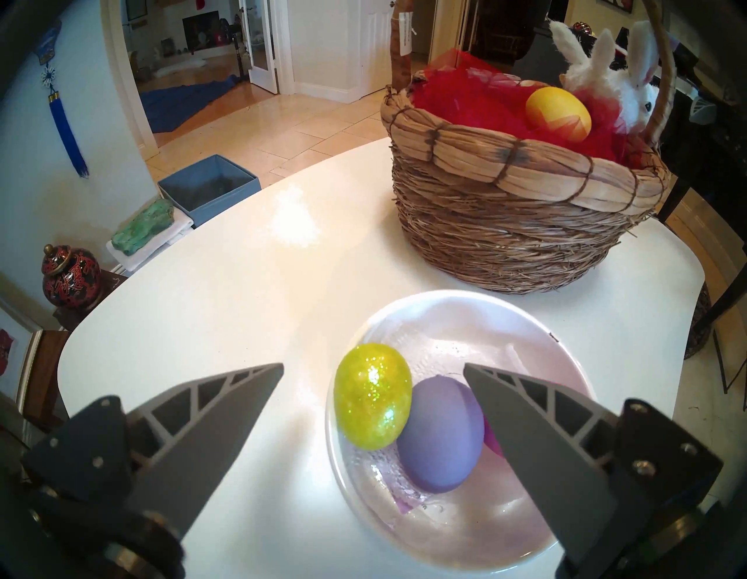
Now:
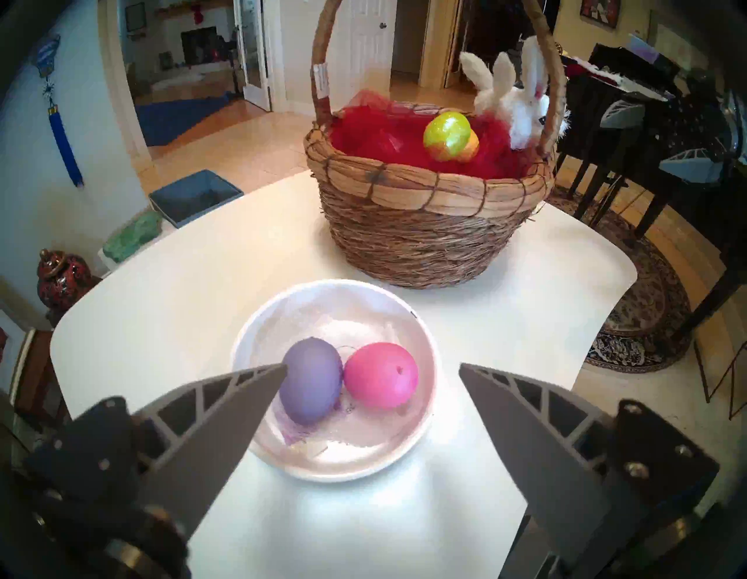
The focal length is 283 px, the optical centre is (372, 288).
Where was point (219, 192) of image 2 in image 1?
[232, 178]
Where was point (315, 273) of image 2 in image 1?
[388, 275]
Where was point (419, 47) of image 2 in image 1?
[429, 27]
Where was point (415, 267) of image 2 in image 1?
[524, 270]
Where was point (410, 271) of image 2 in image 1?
[517, 274]
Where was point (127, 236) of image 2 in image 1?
[137, 227]
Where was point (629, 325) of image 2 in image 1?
hidden
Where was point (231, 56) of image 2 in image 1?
[235, 39]
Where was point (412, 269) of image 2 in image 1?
[520, 272]
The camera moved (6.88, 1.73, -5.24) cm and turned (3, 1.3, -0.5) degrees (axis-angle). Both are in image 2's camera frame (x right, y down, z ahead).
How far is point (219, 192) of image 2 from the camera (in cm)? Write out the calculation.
Same point in image 1: (232, 178)
Lens distortion: too large to triangulate
Depth ≈ 136.5 cm
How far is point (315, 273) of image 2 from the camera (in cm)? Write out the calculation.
Same point in image 1: (388, 275)
Lens distortion: small
Corrected for the turn = (388, 275) rotated by (-3, -1.3, 0.5) degrees = (382, 290)
Parallax in x = 382 − 315 = 67 px
Pixels from centre = 382 − 372 = 10 px
Depth = (focal length × move right − pixels from centre × move ahead) ÷ parallax = (283 × 6.88 − 10 × (-5.24)) ÷ 67 = (1947.04 − (-52.4)) ÷ 67 = 1999.44 ÷ 67 = 29.8 cm
